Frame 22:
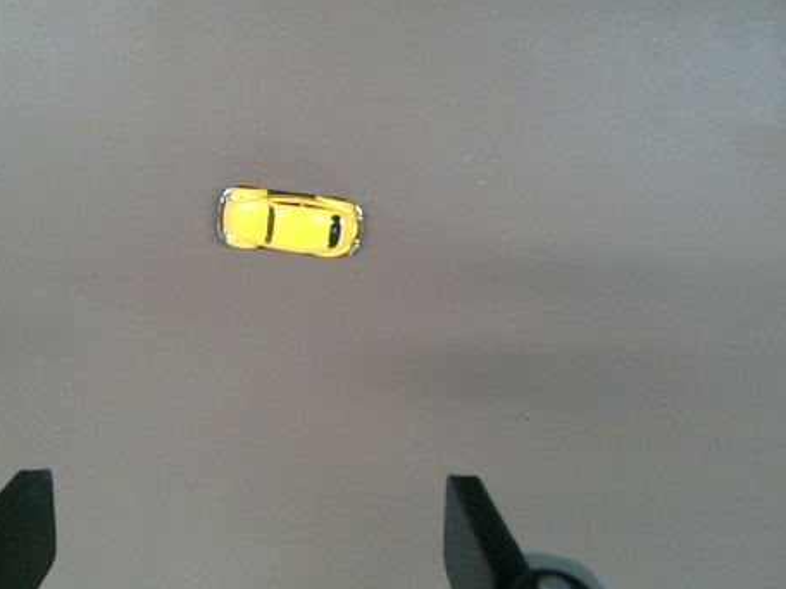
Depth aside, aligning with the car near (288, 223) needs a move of 0.6 cm to the right and 3.8 cm up.
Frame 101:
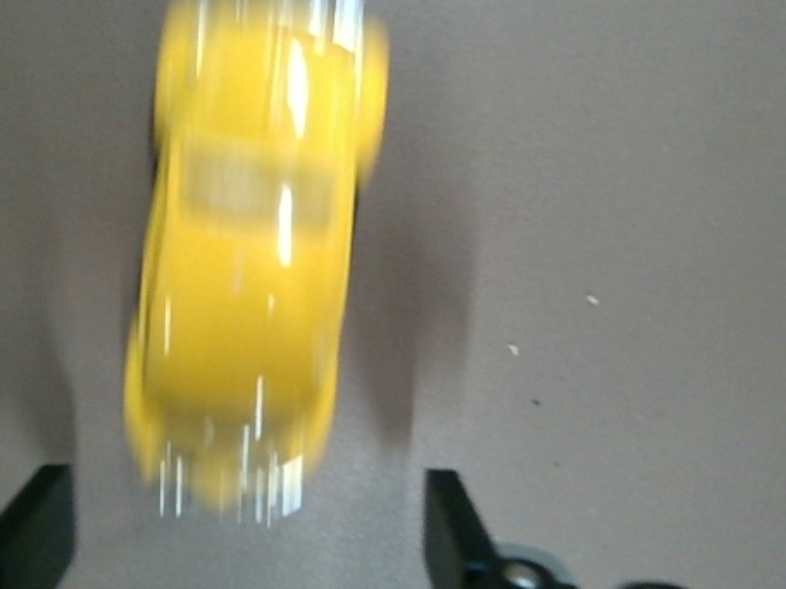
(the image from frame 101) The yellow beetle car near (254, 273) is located 7.1 cm from the end effector's fingertips.
